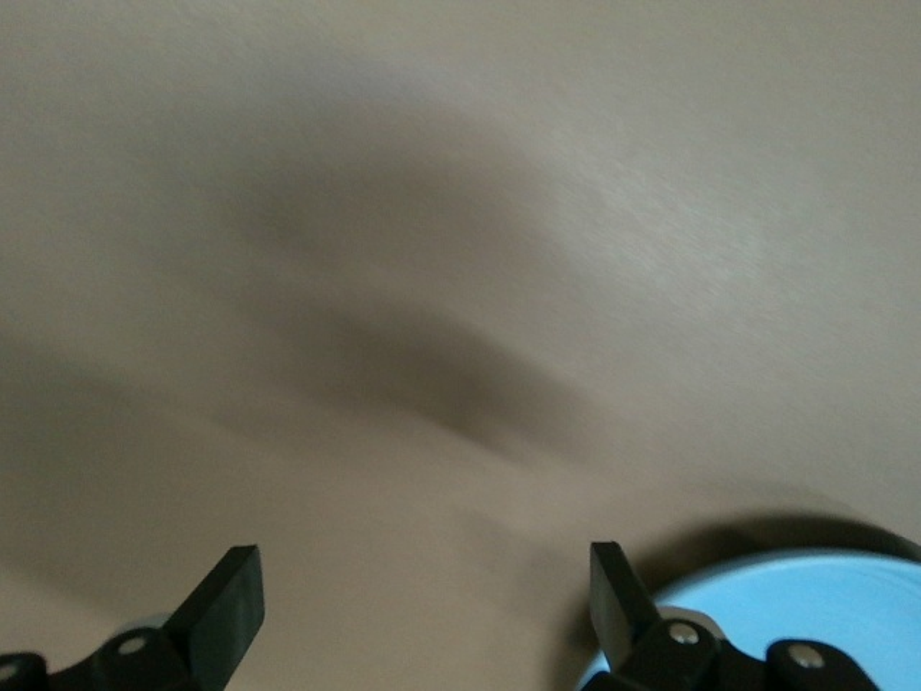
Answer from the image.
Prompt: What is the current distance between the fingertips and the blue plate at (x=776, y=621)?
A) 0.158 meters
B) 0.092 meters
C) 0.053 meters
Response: A

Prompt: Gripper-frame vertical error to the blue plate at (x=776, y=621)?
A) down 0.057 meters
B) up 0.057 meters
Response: A

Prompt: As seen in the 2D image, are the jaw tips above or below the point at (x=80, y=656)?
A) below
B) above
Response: B

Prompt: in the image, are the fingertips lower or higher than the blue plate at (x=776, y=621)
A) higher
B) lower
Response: A

